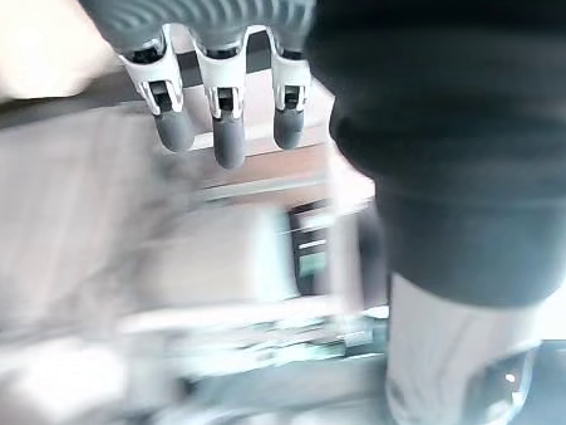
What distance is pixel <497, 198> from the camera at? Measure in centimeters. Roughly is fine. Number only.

5

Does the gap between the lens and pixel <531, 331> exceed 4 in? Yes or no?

No.

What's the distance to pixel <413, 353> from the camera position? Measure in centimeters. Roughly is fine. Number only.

8

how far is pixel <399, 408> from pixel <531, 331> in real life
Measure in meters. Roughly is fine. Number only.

0.05

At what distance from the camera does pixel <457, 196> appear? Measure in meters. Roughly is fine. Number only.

0.05

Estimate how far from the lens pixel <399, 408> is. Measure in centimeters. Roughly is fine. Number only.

10

